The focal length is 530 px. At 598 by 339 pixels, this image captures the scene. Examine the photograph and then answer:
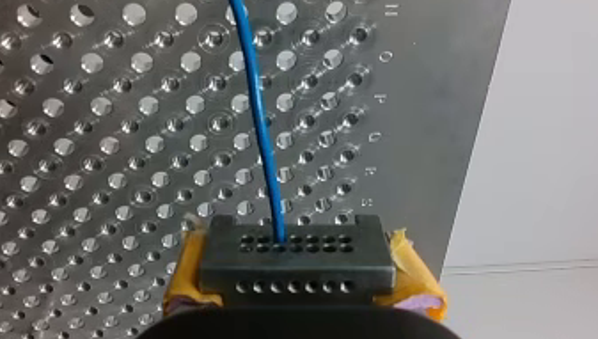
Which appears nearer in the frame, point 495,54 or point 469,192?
point 495,54

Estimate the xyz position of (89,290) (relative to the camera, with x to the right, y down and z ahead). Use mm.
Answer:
(-116, 67, 293)

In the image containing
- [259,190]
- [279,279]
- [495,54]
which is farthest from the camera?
[259,190]

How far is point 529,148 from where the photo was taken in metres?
1.074

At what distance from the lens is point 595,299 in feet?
3.957

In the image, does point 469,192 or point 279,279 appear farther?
point 469,192

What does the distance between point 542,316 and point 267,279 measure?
1.213 meters

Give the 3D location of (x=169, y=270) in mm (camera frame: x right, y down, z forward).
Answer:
(-71, 56, 293)

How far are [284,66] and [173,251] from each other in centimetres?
12.0

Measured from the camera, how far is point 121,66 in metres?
0.221

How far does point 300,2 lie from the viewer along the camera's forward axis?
21.4 cm

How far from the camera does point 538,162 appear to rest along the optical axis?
3.617 ft

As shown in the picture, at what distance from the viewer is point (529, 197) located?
3.832 feet

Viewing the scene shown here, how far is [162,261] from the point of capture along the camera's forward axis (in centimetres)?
28.6

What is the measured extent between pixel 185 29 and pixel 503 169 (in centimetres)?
100.3

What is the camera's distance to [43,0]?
20.4cm

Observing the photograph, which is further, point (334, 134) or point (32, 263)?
point (32, 263)

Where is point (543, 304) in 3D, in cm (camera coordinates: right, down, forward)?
(53.7, 29.6, 118.8)

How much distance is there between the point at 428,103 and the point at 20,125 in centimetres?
18.2

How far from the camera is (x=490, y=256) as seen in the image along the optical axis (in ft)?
4.138

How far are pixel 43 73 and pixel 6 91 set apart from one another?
0.061 feet

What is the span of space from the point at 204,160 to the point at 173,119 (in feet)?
0.084

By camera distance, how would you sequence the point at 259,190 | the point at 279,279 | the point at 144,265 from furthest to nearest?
1. the point at 144,265
2. the point at 259,190
3. the point at 279,279
